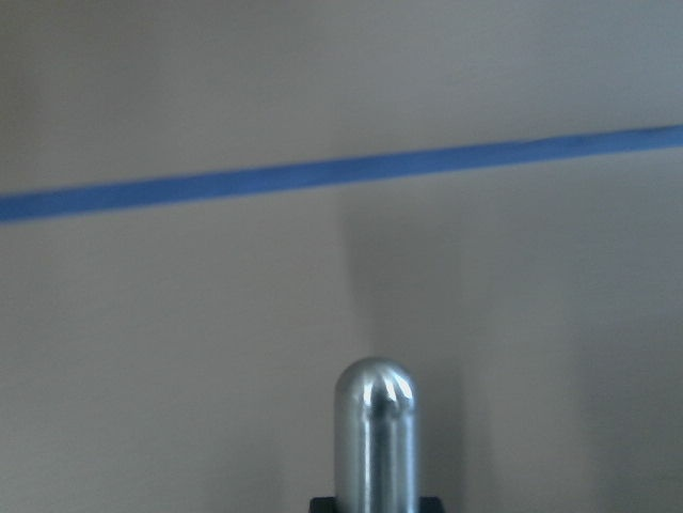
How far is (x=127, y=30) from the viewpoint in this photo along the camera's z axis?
183 millimetres

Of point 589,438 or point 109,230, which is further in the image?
point 589,438

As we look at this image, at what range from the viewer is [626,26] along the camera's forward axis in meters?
0.221

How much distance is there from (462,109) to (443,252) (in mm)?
61

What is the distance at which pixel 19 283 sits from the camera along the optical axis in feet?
0.591

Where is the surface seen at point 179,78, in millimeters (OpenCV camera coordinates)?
(-61, -68, 187)

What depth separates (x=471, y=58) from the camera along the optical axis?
0.684 feet

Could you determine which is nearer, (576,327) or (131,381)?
(131,381)

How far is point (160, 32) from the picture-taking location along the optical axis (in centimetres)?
18.5

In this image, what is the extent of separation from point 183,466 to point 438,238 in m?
0.137

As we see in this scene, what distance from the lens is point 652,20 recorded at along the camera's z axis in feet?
0.734

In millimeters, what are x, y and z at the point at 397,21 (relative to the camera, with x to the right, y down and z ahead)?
(23, -96, 202)

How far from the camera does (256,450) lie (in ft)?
0.655

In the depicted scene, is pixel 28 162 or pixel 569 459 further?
pixel 569 459

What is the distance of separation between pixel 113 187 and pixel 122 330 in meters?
0.054

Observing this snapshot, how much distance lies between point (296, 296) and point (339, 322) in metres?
0.021

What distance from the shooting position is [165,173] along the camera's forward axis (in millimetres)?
188

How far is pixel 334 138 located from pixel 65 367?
13.4 centimetres

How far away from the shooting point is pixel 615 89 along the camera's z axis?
0.729 feet

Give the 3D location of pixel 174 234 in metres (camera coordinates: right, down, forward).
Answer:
(-0.064, -0.009, 0.190)

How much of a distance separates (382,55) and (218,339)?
0.131 m
